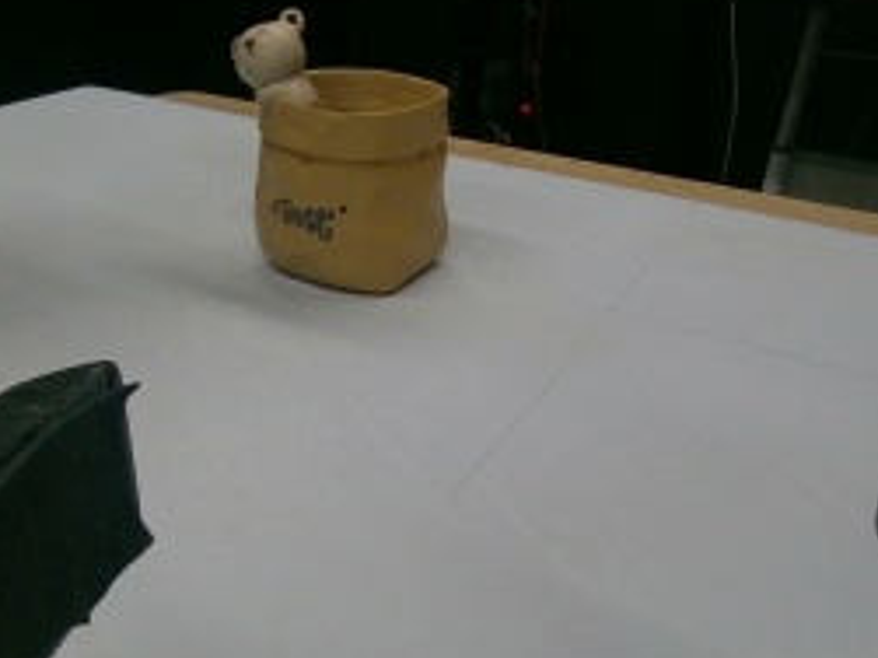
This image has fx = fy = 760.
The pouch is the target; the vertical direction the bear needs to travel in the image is down.
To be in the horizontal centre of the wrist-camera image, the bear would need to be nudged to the right.
